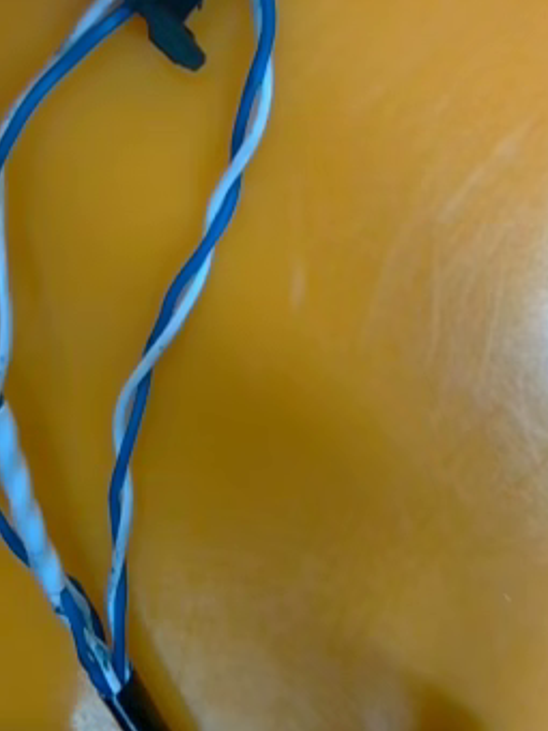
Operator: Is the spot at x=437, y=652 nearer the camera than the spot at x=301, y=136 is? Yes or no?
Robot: no
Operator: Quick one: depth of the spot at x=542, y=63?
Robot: Looks like 7.5 centimeters.
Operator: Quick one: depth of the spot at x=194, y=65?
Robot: That's 7.0 centimeters.
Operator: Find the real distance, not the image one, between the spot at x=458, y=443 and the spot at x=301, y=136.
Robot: Estimated: 3.5 centimeters.
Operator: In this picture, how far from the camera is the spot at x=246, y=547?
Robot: 9.0 centimeters.
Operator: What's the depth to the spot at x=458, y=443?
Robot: Its depth is about 8.8 centimeters.
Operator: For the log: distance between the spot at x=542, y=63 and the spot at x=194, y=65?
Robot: I get 3.1 centimeters.
